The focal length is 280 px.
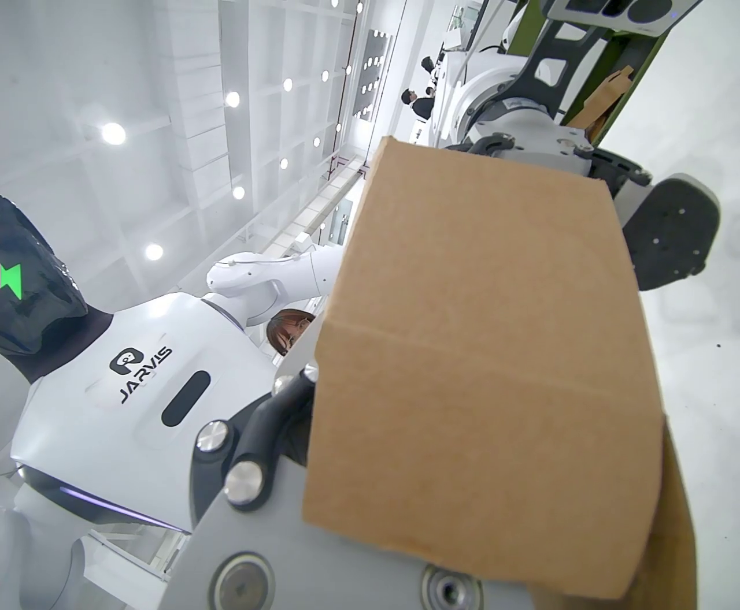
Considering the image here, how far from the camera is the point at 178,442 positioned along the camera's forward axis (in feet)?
1.00

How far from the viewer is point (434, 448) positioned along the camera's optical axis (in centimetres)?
5.1

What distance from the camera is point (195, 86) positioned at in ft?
12.01

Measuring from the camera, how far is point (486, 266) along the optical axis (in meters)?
0.07

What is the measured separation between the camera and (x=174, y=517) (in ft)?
0.98

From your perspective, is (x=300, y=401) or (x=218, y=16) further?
(x=218, y=16)

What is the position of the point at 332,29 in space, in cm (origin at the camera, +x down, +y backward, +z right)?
(-525.3, -508.2, -45.3)

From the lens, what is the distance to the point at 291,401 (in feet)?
0.25

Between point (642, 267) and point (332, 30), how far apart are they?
721.6 cm

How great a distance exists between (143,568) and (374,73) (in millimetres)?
10359

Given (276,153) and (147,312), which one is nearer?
(147,312)

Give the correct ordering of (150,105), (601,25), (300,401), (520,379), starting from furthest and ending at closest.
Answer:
1. (150,105)
2. (601,25)
3. (300,401)
4. (520,379)

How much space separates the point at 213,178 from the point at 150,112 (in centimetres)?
118.7

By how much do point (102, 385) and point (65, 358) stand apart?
101 millimetres

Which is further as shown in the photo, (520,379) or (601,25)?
(601,25)

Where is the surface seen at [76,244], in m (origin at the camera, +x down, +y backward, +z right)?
(-0.639, -3.243, -3.481)

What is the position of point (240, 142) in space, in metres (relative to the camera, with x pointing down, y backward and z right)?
(-2.590, -4.565, -1.961)

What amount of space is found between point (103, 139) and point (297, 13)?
376.0 cm

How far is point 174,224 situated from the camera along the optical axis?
419.4cm

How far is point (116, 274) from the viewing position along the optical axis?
3704 mm

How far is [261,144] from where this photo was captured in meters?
5.02

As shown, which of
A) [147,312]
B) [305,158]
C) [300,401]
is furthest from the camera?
[305,158]
